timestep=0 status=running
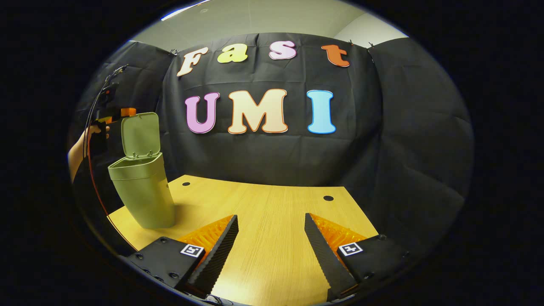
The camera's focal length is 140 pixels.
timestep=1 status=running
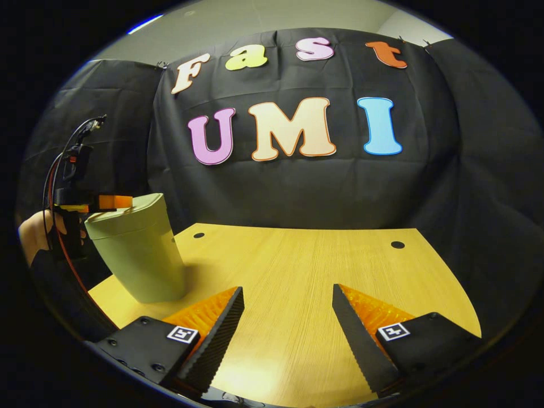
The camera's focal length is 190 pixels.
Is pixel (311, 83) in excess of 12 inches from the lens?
yes

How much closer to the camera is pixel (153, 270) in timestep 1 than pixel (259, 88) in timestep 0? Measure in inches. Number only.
14

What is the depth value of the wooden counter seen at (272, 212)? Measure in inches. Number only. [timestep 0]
21

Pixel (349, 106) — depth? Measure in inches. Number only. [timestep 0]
25

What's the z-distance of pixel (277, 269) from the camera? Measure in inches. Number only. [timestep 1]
20

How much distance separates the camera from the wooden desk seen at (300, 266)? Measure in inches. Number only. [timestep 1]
20

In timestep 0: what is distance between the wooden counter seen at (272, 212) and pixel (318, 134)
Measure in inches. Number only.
20

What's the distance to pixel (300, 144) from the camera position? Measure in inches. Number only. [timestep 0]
29

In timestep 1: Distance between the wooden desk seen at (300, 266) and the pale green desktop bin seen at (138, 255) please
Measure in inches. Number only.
17

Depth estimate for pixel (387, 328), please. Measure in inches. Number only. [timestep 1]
2

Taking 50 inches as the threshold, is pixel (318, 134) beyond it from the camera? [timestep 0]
no

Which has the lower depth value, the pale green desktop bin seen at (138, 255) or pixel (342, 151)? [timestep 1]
pale green desktop bin seen at (138, 255)

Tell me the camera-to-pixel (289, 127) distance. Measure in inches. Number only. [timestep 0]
29

